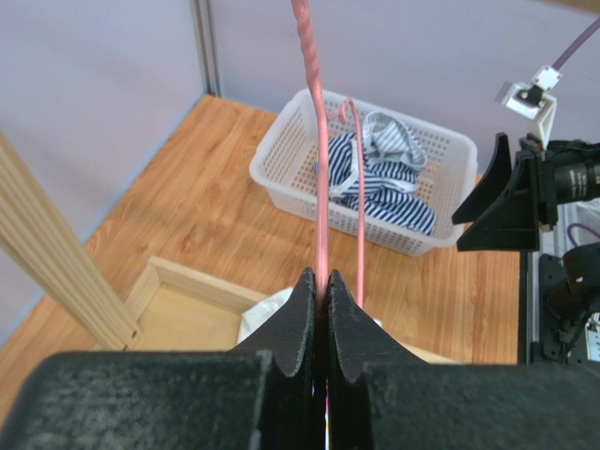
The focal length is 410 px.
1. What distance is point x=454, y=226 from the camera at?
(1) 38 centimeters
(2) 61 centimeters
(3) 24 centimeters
2
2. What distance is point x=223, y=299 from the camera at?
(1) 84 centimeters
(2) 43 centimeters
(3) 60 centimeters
3
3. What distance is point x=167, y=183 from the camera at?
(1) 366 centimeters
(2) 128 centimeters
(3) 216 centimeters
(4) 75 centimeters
4
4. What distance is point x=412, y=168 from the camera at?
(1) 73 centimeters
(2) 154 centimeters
1
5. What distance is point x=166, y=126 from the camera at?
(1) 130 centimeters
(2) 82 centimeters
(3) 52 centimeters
2
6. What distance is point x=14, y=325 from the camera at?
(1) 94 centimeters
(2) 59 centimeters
2
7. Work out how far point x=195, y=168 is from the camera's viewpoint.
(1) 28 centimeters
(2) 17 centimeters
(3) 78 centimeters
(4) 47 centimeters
3
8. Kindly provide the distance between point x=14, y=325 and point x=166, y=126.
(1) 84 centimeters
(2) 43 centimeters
2
